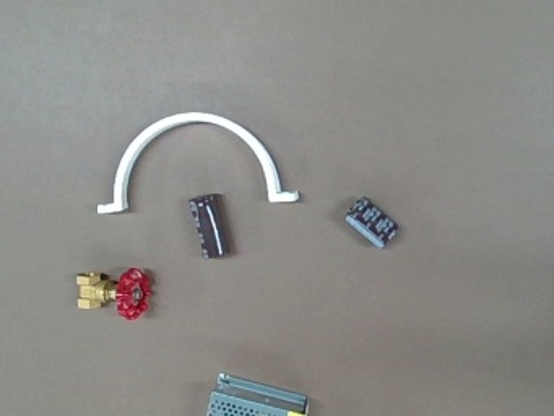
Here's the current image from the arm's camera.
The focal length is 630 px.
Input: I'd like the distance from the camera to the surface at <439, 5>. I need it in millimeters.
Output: about 616 millimeters
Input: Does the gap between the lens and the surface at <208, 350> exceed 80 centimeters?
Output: no
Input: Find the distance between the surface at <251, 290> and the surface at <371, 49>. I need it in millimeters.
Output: about 268 millimeters
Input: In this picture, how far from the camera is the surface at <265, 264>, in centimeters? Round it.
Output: about 65 centimeters
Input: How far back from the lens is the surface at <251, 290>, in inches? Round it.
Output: about 26 inches
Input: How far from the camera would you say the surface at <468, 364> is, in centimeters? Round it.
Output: about 64 centimeters
